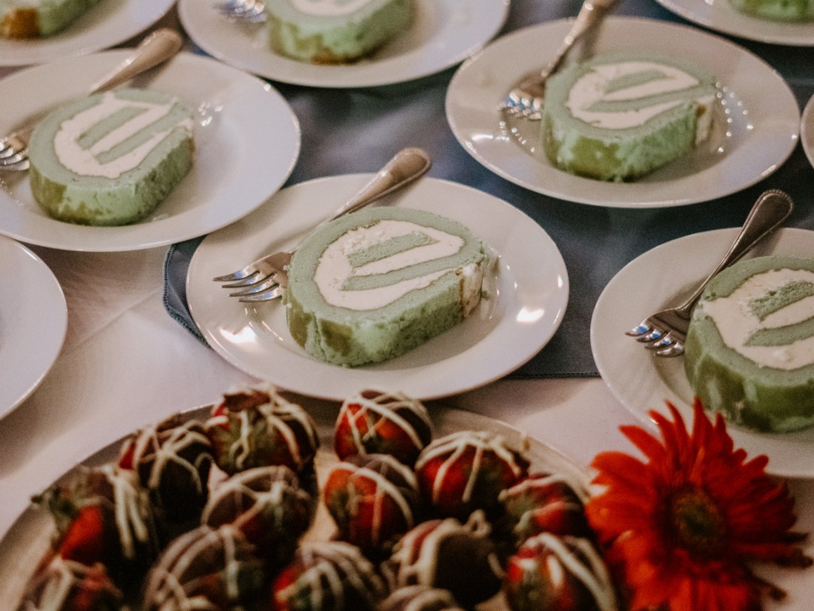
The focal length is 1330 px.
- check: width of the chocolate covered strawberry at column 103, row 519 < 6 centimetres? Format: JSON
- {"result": true}
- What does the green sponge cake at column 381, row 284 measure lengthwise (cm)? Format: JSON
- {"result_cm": 10.2}
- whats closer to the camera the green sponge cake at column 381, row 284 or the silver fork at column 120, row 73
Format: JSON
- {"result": "green sponge cake"}
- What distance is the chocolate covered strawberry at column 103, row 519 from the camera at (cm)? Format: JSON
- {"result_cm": 51.8}
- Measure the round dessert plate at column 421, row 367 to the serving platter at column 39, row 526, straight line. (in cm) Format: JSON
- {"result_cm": 19.2}
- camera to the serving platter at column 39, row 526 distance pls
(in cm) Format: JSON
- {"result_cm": 55.2}
